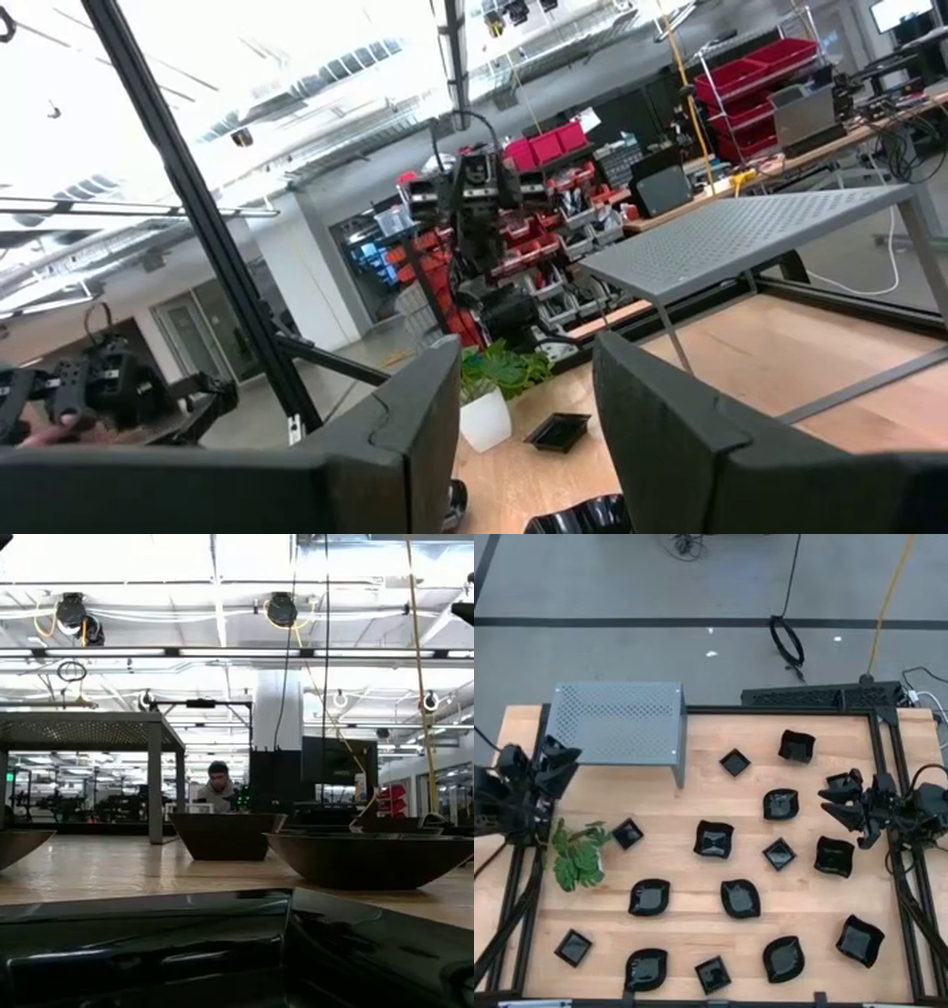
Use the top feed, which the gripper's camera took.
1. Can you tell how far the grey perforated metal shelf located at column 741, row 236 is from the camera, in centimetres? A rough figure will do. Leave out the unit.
47
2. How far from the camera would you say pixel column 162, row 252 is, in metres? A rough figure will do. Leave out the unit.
4.65
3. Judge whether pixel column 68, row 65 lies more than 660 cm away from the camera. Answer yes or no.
No
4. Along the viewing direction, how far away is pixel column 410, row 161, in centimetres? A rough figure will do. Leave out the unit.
507
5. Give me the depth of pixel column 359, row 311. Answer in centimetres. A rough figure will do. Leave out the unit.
507
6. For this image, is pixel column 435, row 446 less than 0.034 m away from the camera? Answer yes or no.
No
